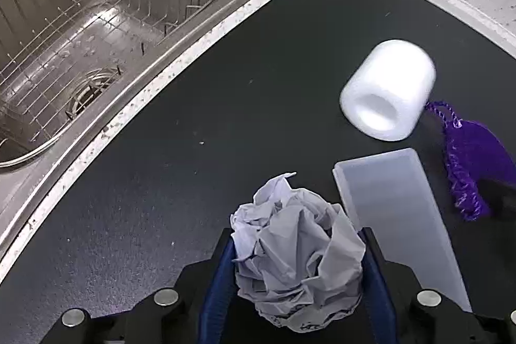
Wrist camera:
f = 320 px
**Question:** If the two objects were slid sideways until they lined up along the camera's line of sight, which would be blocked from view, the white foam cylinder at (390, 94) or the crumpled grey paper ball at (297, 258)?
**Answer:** the white foam cylinder

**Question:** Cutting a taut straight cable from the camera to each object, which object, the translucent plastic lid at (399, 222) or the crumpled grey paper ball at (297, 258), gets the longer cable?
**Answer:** the translucent plastic lid

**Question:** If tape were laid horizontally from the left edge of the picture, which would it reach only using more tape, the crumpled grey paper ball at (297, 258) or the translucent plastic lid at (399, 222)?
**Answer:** the translucent plastic lid

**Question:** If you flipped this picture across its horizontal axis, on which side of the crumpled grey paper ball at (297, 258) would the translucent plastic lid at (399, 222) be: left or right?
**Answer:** right

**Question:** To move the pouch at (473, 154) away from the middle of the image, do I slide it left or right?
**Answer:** right

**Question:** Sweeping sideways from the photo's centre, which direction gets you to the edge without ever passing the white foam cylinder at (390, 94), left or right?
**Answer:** left

